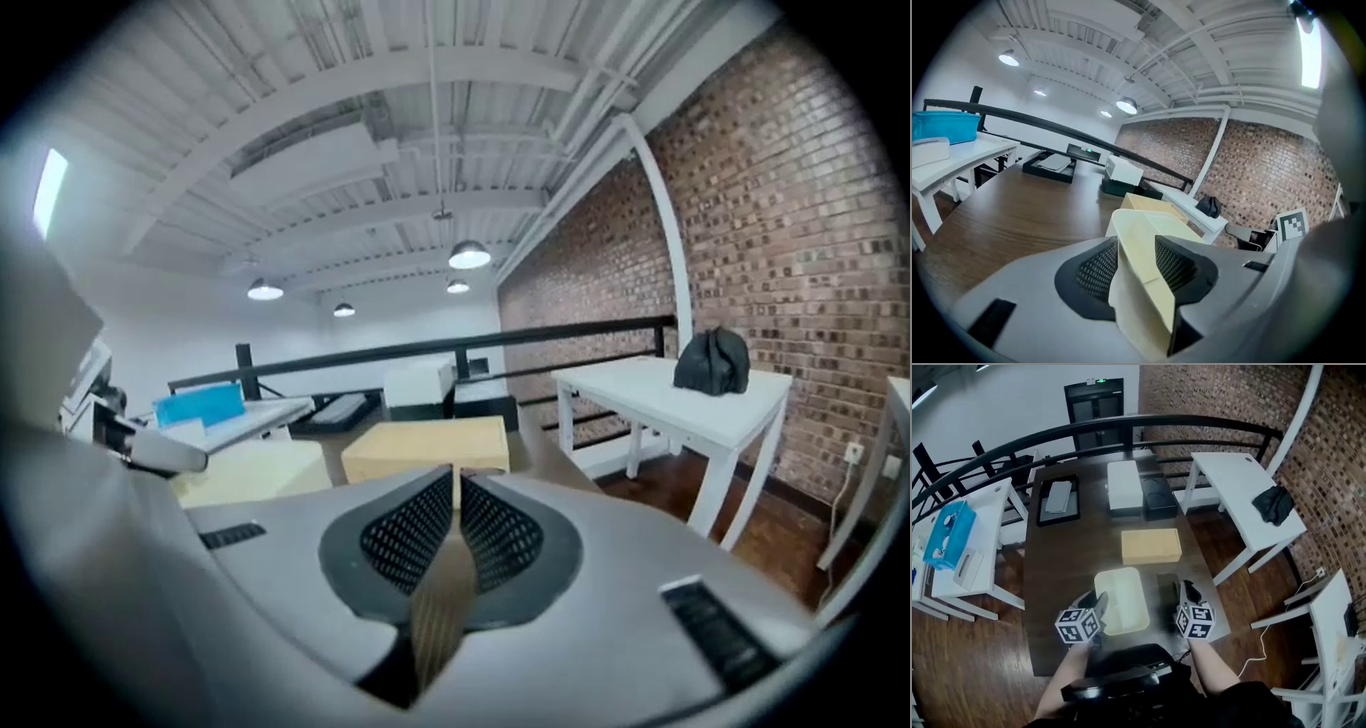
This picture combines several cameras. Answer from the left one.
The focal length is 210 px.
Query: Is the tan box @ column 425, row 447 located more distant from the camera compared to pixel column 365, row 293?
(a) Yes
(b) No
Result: (b) No
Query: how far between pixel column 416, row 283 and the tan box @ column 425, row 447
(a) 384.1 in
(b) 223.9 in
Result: (b) 223.9 in
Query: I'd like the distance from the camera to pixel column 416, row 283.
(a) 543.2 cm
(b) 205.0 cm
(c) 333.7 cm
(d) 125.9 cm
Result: (a) 543.2 cm
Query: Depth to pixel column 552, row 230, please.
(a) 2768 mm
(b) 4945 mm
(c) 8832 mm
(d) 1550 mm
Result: (a) 2768 mm
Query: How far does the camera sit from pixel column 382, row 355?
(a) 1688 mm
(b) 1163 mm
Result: (b) 1163 mm
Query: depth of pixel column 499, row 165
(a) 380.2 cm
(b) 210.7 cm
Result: (b) 210.7 cm
